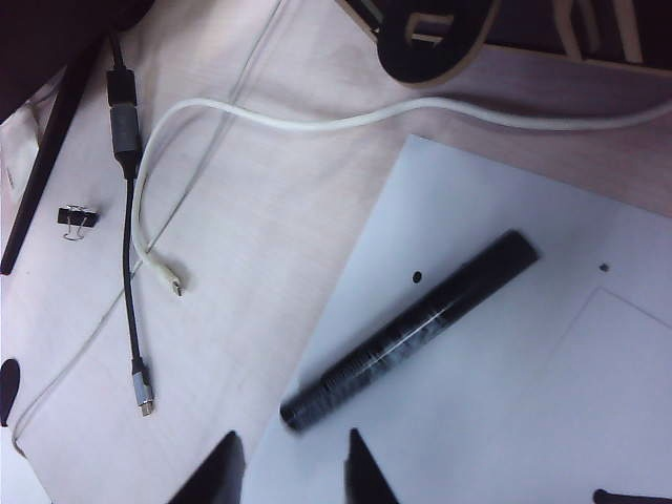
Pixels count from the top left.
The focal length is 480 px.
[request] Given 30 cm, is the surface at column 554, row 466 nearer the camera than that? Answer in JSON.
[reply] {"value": true}
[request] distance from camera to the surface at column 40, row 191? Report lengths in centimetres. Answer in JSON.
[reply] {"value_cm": 46.0}
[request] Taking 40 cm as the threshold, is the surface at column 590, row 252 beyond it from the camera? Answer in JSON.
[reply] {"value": false}
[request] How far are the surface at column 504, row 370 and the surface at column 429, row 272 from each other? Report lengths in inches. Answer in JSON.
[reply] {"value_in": 2.0}
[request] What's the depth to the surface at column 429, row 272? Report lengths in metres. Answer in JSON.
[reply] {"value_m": 0.216}
